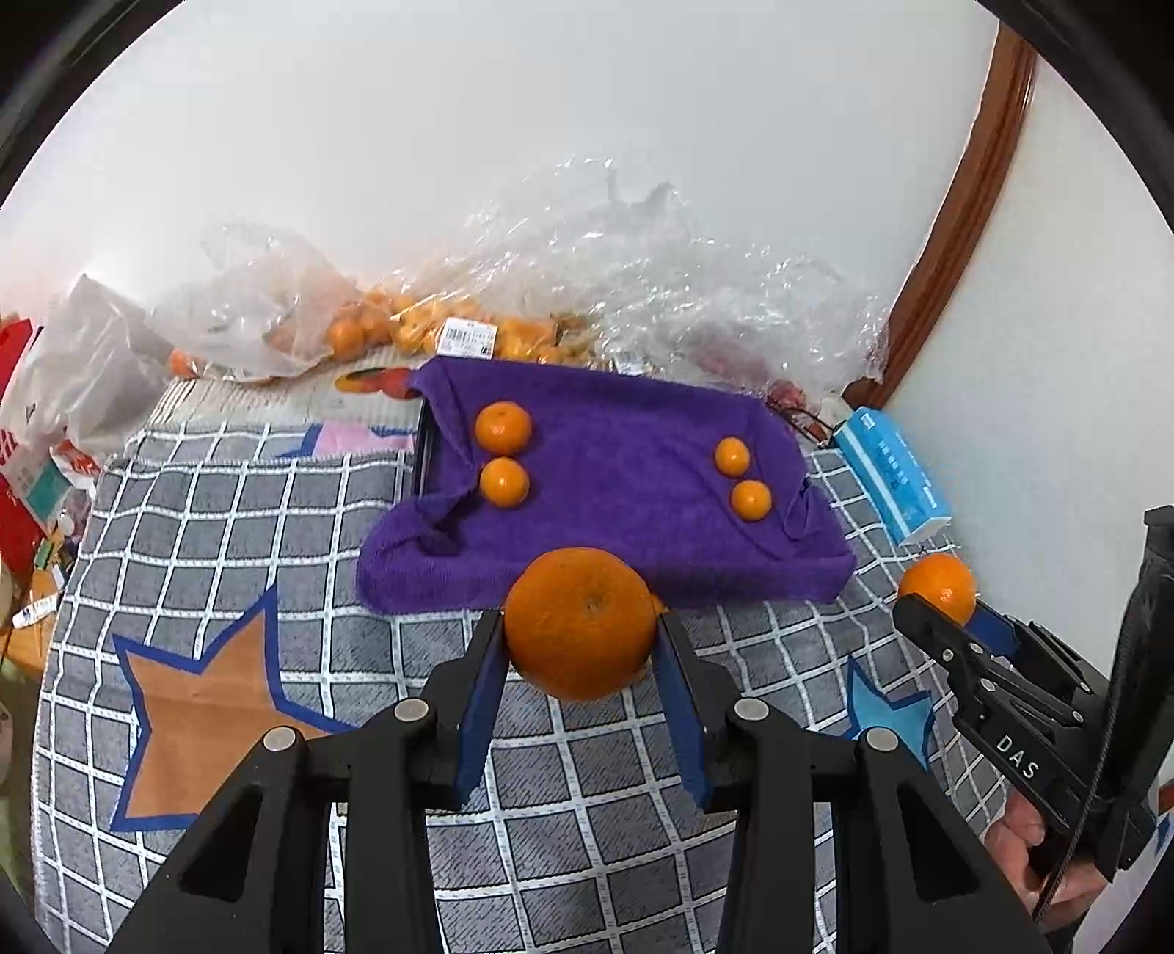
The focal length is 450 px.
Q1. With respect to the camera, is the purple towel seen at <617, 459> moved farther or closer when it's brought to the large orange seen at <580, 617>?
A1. closer

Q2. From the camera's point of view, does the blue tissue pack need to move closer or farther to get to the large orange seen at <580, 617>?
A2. closer

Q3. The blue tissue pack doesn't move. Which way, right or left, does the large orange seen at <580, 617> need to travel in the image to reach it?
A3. right

